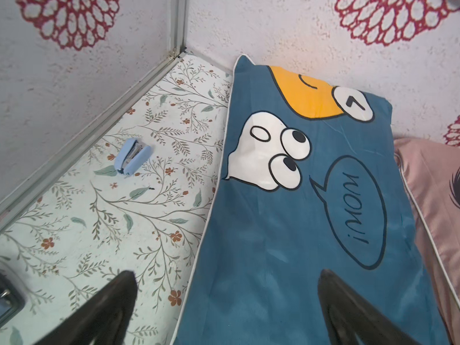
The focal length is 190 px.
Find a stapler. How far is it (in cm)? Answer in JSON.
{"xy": [131, 157], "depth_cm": 31.4}
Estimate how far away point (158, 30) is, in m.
0.45
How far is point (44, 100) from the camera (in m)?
0.29
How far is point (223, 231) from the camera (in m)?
0.24
